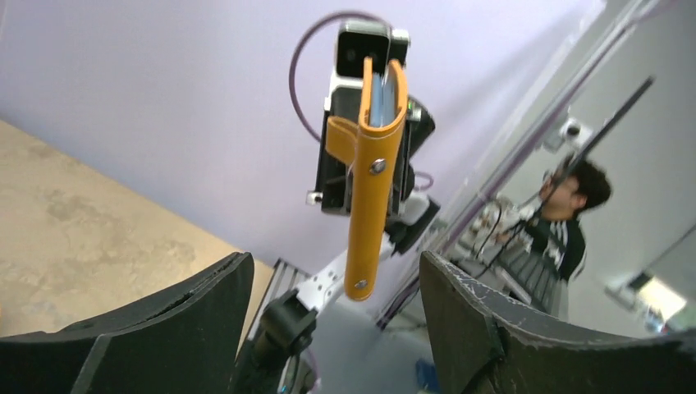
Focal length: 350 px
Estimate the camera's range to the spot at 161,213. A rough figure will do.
31 in

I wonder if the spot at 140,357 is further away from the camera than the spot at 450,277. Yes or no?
No

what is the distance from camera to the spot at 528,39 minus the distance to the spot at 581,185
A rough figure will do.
-28 in

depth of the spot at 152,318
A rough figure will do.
3 in

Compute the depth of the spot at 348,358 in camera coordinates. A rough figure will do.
30 in

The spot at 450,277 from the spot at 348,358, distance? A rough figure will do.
28 in

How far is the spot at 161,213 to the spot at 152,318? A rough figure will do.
32 in

